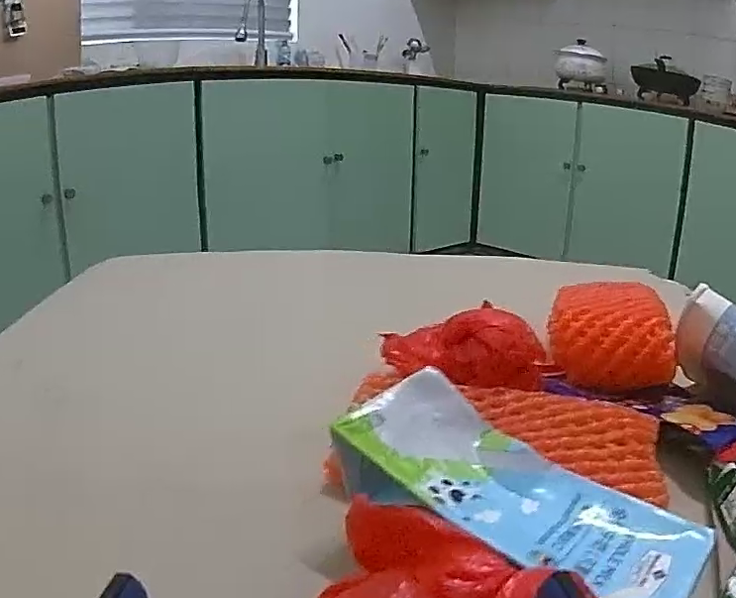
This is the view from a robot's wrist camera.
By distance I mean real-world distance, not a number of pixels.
(1) Can you estimate how far pixel column 595, row 218 is from pixel column 186, row 513? Reply in plain English.
Solution: That's roughly 2.383 meters.
(2) How far does pixel column 573, row 370 lie from the point of view of this shot? Reply in plain English.
Solution: It's 0.300 meters away.
(3) Is pixel column 186, row 513 more in the foreground than pixel column 664, row 293?
Solution: Yes
